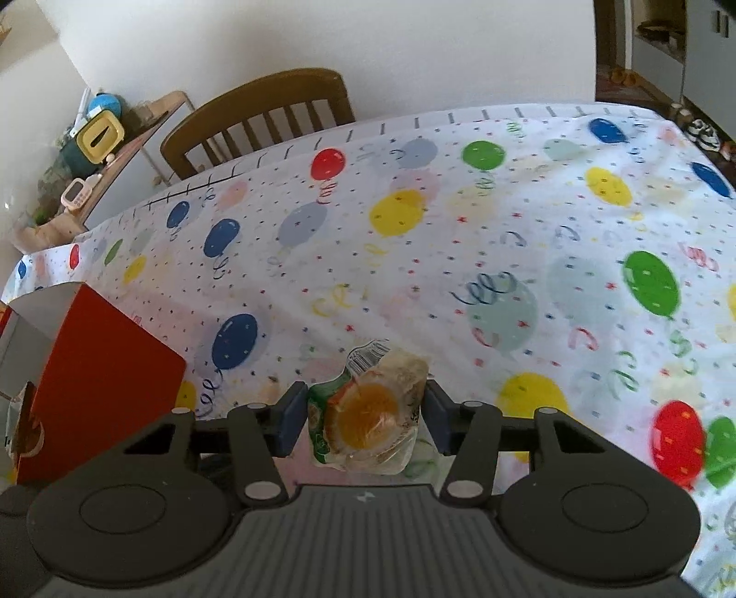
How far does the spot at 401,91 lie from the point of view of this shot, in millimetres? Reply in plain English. Looks like 849 millimetres.
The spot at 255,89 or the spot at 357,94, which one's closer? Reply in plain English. It's the spot at 255,89.
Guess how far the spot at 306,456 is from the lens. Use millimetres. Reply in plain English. 171 millimetres, roughly.
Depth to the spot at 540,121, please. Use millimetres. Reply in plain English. Estimated at 274 millimetres.
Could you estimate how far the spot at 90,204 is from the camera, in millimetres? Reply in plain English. 538 millimetres from the camera.
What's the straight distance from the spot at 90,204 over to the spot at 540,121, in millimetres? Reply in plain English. Around 804 millimetres, point to point.
